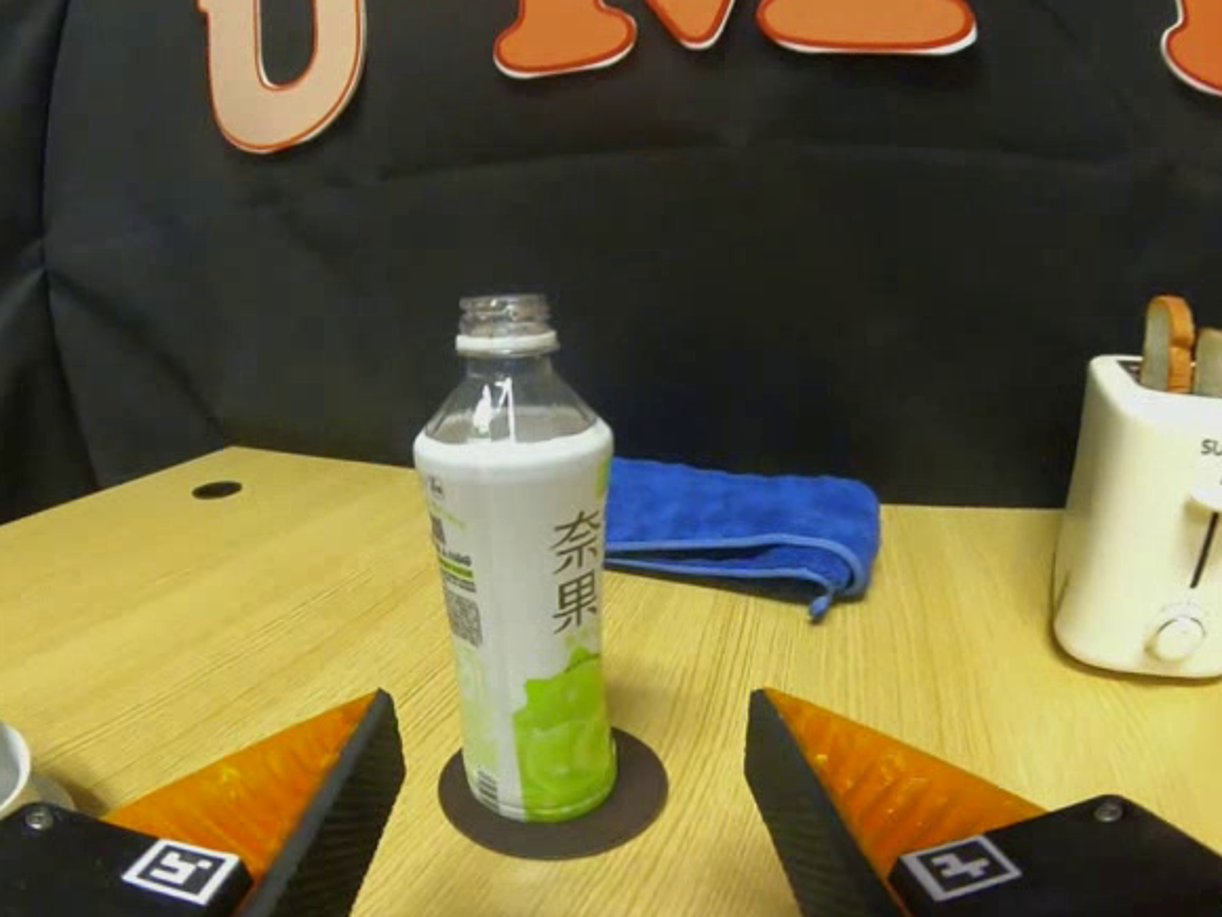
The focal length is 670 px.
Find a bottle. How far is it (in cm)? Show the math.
Position in the image: (519, 445)
Edges: (439, 559), (602, 558)
Size in the image = sqrt((602 - 439)^2 + (559 - 558)^2) = 163 px
Actual size ≈ 4.4 cm
Distance = focal length * actual size / size in the image = 670 * 4.4 / 163 = 18.1 cm
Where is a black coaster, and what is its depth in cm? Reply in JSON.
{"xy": [536, 840], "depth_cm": 19.9}
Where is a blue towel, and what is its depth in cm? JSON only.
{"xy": [704, 523], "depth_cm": 40.3}
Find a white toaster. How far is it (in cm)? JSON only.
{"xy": [1126, 555], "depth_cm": 22.1}
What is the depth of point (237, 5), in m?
0.54
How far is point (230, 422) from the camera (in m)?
0.73
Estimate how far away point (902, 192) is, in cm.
38.8
